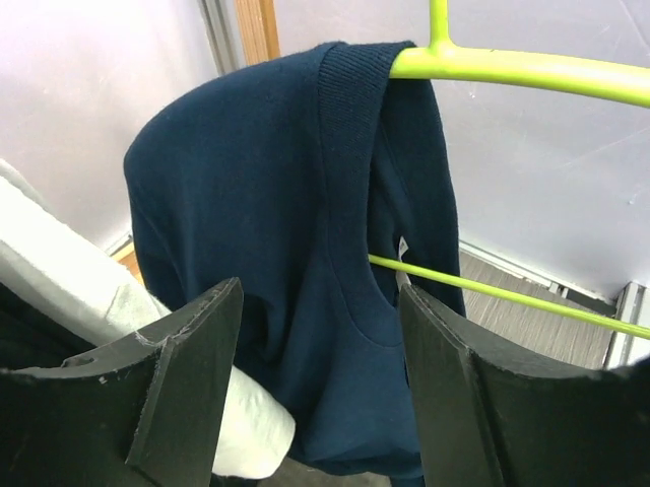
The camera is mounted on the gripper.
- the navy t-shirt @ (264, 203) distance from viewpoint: 18 cm.
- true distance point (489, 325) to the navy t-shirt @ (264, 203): 46 cm.
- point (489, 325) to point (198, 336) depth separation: 44 cm.
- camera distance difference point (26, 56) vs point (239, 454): 23 cm.
